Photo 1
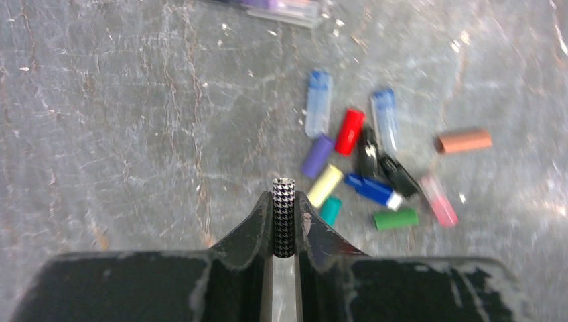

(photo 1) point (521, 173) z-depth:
20.2 centimeters
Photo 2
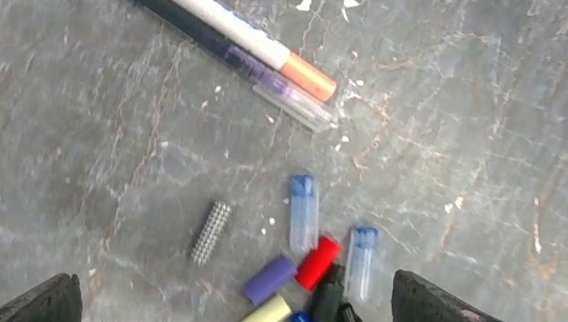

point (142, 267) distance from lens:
28.4 centimeters
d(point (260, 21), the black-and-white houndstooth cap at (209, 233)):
11.6 centimeters
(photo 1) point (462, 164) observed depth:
20.4 centimeters
